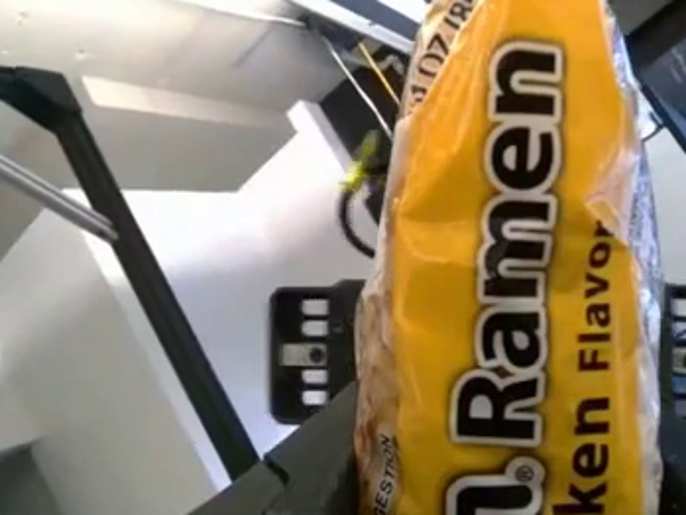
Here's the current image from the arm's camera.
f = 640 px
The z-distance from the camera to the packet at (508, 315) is seven centimetres.
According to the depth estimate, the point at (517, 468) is seven centimetres from the camera.
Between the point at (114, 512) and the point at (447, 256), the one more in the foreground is the point at (447, 256).
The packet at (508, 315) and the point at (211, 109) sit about three hundred eighty-one centimetres from each other.
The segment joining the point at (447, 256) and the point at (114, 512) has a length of three hundred ninety-three centimetres.
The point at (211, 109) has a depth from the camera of three hundred seventy-one centimetres.
